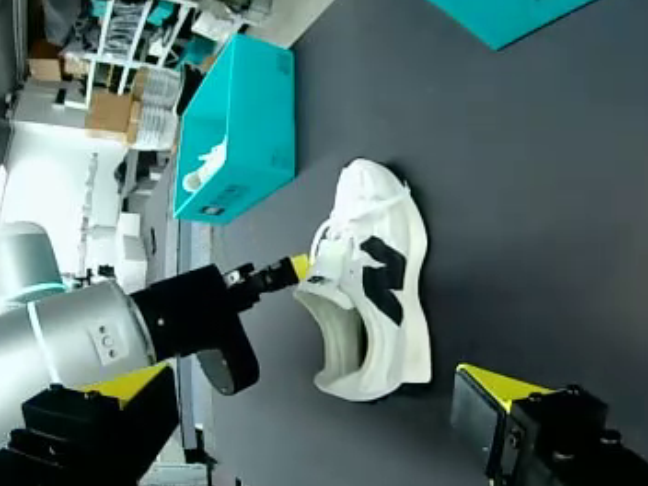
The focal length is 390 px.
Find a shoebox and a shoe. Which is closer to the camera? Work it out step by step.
Shoebox: pixel (243, 104), depth ≈ 66.6 cm
Shoe: pixel (358, 291), depth ≈ 39.5 cm
Depths: 39.5 < 66.6
Closer: shoe
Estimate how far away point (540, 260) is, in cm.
31.2
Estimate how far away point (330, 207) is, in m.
0.601
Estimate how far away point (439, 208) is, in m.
0.422
